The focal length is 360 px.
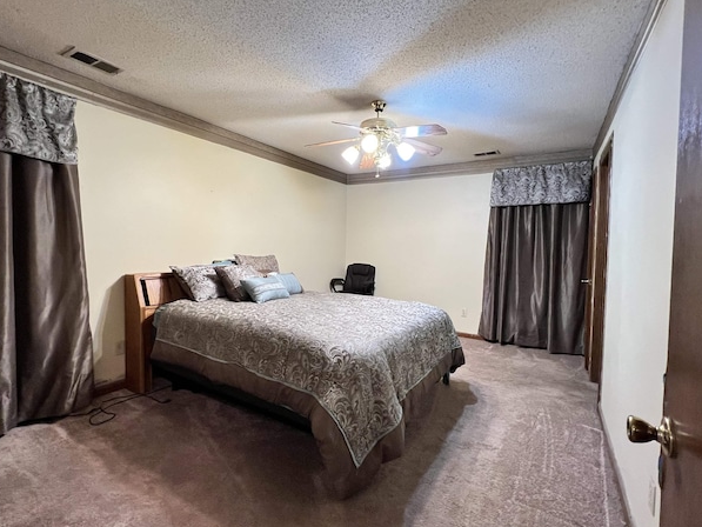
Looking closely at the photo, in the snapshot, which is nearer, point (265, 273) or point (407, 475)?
point (407, 475)

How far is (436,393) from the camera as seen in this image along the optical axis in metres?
3.04

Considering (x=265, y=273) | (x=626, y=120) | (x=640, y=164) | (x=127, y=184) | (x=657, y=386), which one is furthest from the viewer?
(x=265, y=273)

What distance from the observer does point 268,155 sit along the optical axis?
4.35 meters

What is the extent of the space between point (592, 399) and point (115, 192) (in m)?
4.26

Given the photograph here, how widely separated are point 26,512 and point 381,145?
9.61 feet

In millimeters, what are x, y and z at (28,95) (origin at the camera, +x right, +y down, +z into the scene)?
(-2108, -1098, 2378)

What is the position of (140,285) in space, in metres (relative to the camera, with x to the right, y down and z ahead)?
(-1.75, 0.18, 3.02)

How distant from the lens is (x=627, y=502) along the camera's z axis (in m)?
1.67

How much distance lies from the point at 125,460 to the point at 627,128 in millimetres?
3504

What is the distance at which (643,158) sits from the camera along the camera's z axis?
1673 millimetres

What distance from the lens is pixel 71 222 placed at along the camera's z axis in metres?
2.60

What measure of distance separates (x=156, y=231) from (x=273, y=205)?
150cm

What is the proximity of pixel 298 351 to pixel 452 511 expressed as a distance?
1.09 metres

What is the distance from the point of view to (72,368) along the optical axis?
2591 mm

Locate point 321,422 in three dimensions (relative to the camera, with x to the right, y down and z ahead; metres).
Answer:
(-0.14, 0.78, 1.77)

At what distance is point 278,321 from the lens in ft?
7.80

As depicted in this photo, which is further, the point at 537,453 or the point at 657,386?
the point at 537,453

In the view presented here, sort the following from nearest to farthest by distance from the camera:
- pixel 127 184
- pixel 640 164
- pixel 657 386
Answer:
pixel 657 386, pixel 640 164, pixel 127 184

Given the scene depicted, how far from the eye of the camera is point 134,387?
3.00 m

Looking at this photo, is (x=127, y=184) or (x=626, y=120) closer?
(x=626, y=120)

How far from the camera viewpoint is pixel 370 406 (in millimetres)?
1878

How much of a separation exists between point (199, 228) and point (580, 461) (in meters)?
3.58
